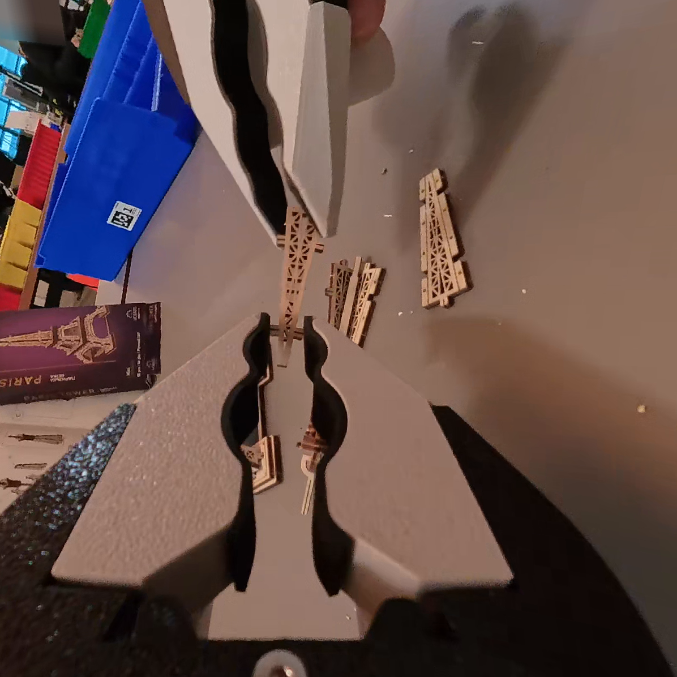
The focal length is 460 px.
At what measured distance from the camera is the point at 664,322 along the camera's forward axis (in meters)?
0.127

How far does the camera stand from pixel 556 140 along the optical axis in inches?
6.52

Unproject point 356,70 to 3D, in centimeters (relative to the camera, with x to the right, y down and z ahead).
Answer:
(0.4, -9.1, 16.6)

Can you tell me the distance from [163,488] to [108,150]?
0.492 meters

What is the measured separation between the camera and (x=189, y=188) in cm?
46.5

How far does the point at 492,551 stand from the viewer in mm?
69

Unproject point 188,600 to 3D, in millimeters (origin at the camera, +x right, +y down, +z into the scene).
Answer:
(-23, 40, 65)

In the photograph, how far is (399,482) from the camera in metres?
0.079

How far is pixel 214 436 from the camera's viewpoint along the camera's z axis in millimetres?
85

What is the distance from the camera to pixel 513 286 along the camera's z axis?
16.0 cm

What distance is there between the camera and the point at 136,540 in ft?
0.209

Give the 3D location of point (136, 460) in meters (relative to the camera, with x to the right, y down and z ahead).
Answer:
(-0.037, 0.022, 0.078)

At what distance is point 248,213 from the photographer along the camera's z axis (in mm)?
339
